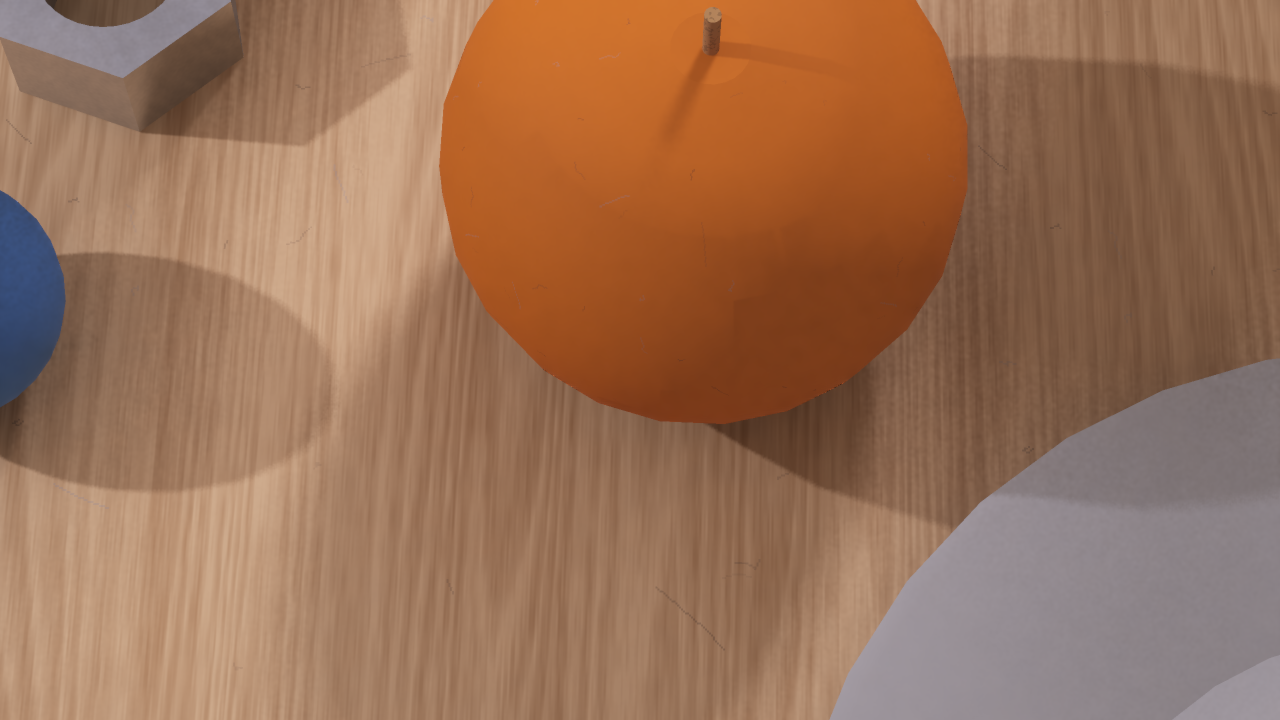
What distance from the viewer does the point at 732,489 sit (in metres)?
0.514

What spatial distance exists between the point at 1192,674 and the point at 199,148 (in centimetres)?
18.7

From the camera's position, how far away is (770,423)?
0.519 m

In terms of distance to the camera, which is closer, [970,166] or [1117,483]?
[1117,483]

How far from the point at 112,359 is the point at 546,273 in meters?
0.093

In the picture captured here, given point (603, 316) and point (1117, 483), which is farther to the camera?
point (1117, 483)

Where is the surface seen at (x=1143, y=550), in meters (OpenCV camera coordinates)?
(0.079, 0.030, 0.498)

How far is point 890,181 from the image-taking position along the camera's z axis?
46.5cm

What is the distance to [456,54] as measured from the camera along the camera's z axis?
1.783ft

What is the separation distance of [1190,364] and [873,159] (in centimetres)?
8.9

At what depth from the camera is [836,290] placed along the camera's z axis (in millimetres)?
465

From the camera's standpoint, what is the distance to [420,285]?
527 millimetres

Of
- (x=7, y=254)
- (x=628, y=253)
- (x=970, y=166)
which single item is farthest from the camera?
(x=970, y=166)

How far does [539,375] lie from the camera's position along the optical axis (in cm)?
52.1

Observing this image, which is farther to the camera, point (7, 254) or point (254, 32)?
point (254, 32)

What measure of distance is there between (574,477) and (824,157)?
0.273 ft

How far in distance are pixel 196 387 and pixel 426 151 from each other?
57 millimetres

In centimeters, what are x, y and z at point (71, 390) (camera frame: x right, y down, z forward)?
(-9.3, 0.5, 52.0)

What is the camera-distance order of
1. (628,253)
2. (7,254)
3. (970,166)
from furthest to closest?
(970,166) > (7,254) > (628,253)

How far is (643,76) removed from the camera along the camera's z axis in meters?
0.458

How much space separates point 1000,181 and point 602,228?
10.2cm

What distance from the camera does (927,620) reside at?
0.489m

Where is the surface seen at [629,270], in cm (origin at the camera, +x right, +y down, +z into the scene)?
(-0.2, -1.3, 46.0)
